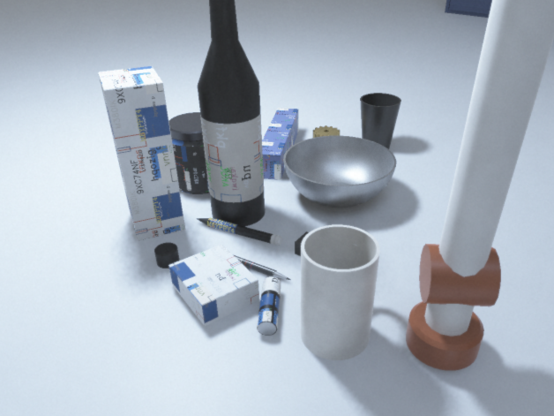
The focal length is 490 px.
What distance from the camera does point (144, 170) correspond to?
606 millimetres

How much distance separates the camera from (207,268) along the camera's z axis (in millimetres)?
550

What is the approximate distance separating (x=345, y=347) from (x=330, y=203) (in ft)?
0.83

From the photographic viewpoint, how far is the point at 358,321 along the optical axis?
0.45m

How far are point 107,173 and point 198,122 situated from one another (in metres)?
0.20

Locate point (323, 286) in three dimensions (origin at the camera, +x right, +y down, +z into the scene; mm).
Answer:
(41, 69, 428)

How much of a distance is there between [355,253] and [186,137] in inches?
13.10

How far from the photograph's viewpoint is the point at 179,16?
1.89 m

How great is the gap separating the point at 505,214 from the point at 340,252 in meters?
0.33

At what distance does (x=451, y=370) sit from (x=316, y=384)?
0.13 m

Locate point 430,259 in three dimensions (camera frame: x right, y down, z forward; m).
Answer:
(0.133, 0.045, 0.420)

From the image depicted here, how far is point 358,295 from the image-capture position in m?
0.43

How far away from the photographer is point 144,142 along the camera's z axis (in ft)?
1.93

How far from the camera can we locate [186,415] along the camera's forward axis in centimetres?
42.5

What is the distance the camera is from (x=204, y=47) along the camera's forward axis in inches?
58.87

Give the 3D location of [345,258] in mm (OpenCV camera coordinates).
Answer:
(69, 51, 490)

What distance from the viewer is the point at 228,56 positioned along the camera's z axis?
0.57 m
